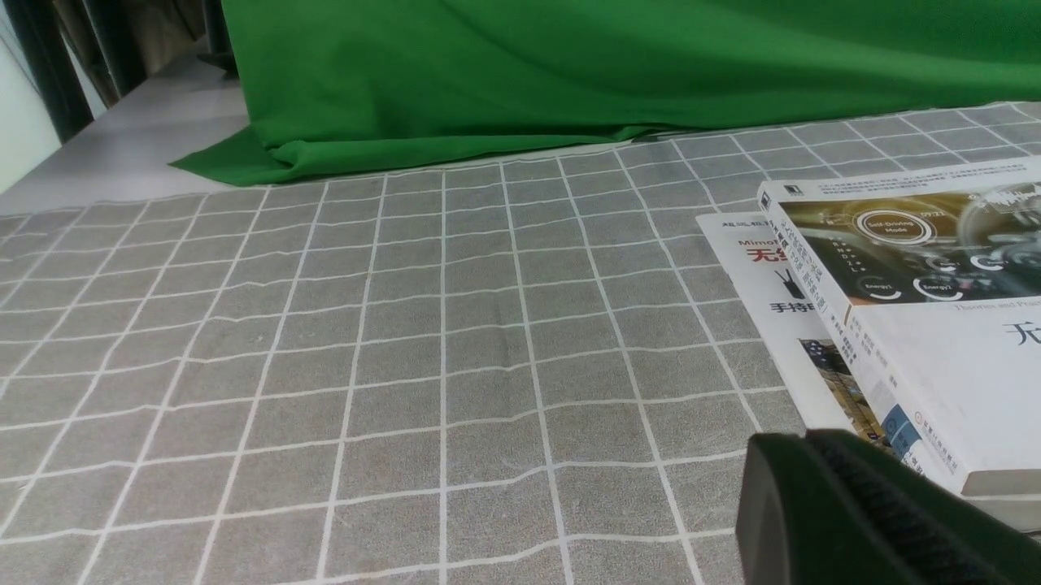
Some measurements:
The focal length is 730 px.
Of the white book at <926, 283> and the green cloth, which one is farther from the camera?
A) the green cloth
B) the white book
A
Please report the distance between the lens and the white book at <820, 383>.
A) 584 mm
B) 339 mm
B
